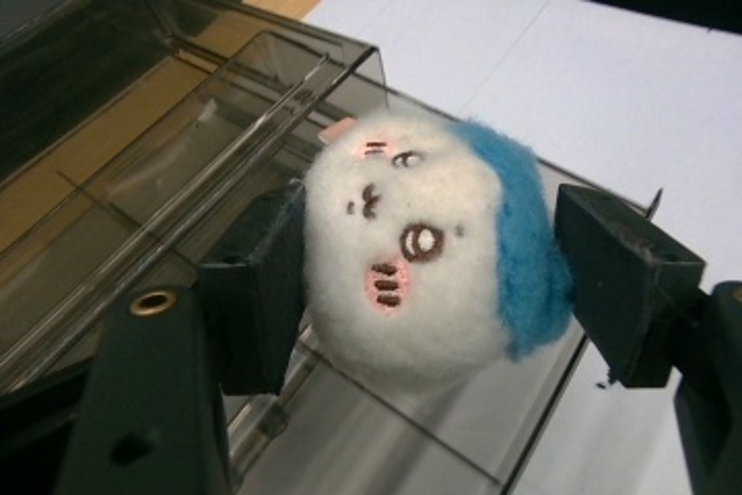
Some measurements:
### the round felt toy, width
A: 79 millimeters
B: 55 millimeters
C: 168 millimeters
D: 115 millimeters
B

